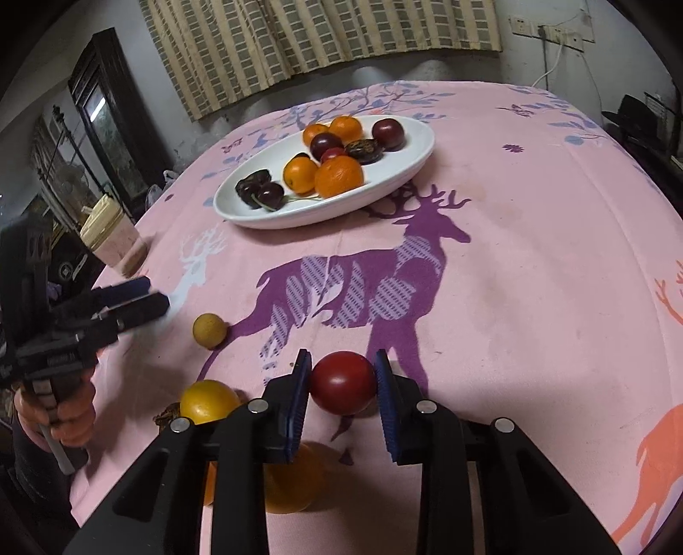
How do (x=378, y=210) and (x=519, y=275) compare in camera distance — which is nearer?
(x=519, y=275)

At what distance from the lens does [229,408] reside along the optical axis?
11.8 centimetres

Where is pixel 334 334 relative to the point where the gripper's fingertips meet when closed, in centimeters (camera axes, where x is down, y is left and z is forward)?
(-1.0, 0.6, 2.9)

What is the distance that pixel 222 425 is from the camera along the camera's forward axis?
0.066 metres

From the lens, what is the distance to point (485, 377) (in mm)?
113

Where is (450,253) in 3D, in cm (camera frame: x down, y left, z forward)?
(-2.5, -7.1, 16.3)

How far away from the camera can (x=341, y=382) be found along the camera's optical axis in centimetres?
10.4

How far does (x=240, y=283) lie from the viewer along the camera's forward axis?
21.3 cm

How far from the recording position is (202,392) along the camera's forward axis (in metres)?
0.119

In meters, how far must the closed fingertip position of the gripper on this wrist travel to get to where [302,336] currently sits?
0.045

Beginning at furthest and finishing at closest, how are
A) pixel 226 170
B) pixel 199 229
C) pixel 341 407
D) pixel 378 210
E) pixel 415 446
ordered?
pixel 226 170
pixel 199 229
pixel 378 210
pixel 341 407
pixel 415 446

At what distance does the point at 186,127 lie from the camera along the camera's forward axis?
109.6cm

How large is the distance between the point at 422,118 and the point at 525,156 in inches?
7.47

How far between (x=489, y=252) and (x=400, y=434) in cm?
13.6

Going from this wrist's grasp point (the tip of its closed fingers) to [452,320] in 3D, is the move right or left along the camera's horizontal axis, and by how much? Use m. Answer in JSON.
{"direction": "right", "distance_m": 0.060}

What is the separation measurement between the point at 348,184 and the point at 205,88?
1.193 metres

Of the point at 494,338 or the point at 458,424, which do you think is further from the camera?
the point at 494,338

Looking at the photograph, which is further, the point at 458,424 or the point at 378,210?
the point at 378,210

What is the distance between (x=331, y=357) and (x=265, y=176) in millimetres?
246

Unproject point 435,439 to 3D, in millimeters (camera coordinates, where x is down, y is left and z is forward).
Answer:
(41, -26, 61)

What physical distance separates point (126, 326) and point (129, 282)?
0.354ft

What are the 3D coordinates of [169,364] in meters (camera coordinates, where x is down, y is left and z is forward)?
(0.062, 0.146, 0.179)

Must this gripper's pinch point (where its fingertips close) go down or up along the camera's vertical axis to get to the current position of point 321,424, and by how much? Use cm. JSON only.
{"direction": "down", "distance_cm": 3.4}

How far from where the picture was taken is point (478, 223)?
173mm

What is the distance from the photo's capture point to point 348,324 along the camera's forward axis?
0.160m

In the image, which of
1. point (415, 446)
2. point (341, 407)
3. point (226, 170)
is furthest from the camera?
point (226, 170)

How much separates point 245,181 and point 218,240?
76mm
